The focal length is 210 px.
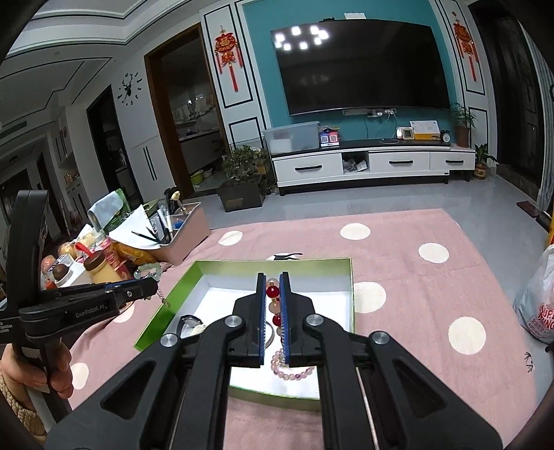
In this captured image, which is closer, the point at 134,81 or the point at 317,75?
the point at 317,75

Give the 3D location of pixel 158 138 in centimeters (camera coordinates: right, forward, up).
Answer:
(-145.2, 224.5, 109.0)

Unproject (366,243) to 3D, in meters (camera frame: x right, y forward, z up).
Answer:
(0.200, 0.430, -0.040)

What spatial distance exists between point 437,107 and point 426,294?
212.2cm

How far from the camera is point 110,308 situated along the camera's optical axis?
11.2cm

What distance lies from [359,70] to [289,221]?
1.785m

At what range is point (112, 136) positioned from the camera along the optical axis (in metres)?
2.867

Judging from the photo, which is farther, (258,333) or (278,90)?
(278,90)

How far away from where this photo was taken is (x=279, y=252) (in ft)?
1.554

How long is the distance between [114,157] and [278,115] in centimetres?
324.4

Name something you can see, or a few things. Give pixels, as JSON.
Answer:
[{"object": "plastic bag", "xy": [537, 305]}, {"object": "pink bead bracelet", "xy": [293, 369]}]

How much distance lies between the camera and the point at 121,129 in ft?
7.472

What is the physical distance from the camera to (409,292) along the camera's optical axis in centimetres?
28.7

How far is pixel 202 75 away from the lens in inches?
124.43

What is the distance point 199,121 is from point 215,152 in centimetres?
81.0

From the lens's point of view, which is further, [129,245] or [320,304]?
[129,245]

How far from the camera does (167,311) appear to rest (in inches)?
11.32

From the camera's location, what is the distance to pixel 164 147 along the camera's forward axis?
7.568ft
